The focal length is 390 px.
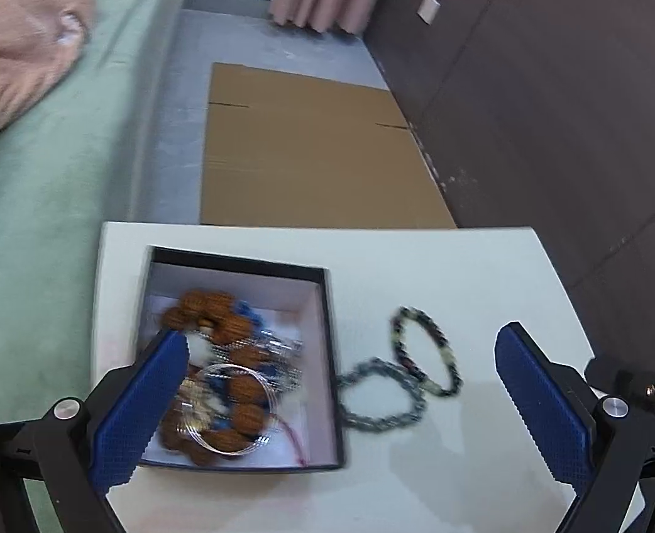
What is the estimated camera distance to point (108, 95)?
1.126 feet

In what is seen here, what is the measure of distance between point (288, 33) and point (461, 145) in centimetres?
94.1

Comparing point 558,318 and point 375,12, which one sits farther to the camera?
point 375,12

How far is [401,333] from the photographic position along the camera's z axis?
0.295 m

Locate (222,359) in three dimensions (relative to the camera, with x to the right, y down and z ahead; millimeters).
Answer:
(-60, 54, 211)

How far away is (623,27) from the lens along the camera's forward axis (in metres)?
0.504

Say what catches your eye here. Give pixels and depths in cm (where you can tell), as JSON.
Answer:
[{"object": "dark wall", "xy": [623, 37], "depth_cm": 51.2}, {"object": "green sheet", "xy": [44, 169], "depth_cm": 26.4}, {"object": "black jewelry box", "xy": [327, 370], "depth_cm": 20.9}, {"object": "thin silver bangle", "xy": [230, 405]}]

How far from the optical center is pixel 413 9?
1.199 m

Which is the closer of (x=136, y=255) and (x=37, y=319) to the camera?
(x=37, y=319)

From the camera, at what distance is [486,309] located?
1.101 ft

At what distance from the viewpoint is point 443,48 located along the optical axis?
1.071 m

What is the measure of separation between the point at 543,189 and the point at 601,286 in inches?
10.60

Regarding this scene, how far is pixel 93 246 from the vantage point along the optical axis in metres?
0.259

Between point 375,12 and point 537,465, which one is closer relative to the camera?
point 537,465

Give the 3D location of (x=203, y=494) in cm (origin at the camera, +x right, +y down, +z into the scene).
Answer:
(-7.2, 13.6, 19.1)

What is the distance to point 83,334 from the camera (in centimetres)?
22.5

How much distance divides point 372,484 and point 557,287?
0.300m

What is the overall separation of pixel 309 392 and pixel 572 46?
35.17 inches
